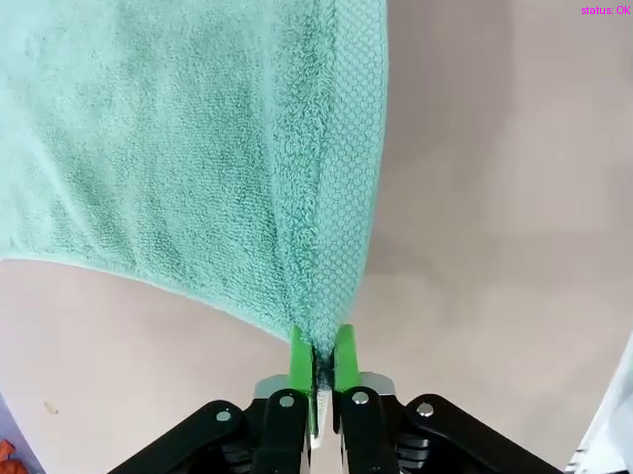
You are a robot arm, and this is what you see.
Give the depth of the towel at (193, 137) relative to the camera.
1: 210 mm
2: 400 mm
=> 1
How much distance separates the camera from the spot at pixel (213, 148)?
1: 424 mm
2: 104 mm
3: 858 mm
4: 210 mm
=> 4
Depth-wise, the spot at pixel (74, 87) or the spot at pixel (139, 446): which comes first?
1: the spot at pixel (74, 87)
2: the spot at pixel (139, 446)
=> 1
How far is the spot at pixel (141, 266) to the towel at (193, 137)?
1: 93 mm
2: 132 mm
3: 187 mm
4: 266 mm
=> 1
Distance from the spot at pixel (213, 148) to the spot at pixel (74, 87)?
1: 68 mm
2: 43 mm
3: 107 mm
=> 3
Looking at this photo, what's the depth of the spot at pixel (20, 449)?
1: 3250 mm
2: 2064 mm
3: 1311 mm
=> 2
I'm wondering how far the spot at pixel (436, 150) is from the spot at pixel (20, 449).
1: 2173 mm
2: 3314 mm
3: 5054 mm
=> 2
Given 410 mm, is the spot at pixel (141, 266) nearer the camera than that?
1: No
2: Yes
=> 2
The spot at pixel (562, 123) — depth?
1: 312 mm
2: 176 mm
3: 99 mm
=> 2
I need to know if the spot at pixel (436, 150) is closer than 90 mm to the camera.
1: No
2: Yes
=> 1
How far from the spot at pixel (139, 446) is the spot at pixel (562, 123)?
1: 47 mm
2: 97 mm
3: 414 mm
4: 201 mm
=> 3
